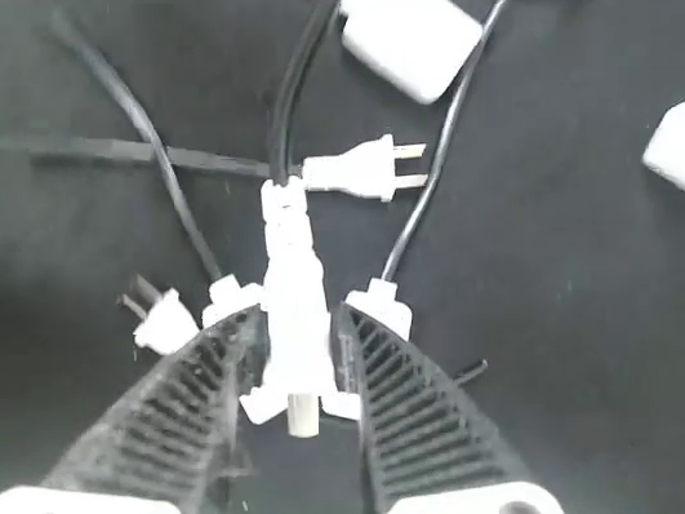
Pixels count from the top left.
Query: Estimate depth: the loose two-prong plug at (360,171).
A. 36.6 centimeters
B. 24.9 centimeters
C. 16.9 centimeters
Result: B.
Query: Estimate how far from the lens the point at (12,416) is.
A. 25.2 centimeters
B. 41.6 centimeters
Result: A.
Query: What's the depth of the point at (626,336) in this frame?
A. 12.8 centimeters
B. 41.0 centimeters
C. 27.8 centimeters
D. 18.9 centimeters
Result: C.
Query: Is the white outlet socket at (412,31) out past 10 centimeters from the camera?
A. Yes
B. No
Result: A.
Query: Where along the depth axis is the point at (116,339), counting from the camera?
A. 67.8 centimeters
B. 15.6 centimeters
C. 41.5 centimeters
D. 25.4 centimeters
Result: D.
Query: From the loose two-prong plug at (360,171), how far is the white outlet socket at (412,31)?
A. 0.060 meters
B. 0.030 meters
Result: A.
